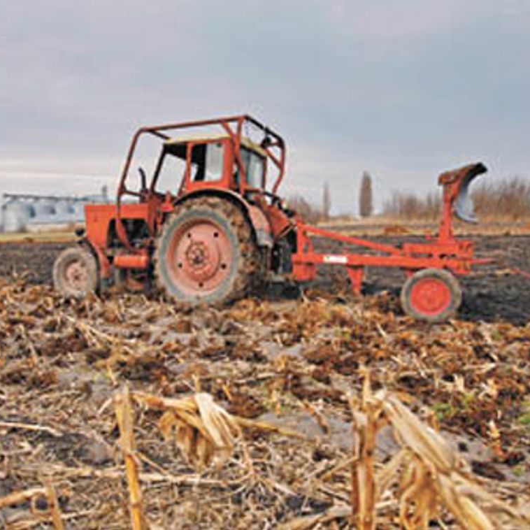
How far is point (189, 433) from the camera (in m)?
1.163
